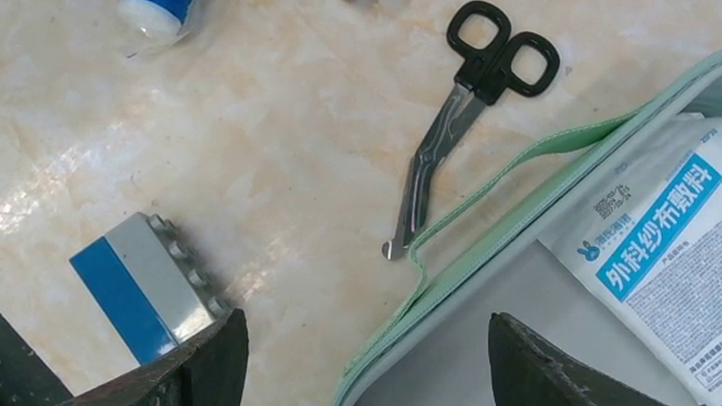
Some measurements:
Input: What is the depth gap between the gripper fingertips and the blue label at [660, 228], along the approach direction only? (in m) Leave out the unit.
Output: 0.086
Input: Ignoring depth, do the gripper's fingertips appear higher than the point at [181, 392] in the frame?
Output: yes
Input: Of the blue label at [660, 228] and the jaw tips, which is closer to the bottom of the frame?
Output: the jaw tips
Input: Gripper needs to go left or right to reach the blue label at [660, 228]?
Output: right
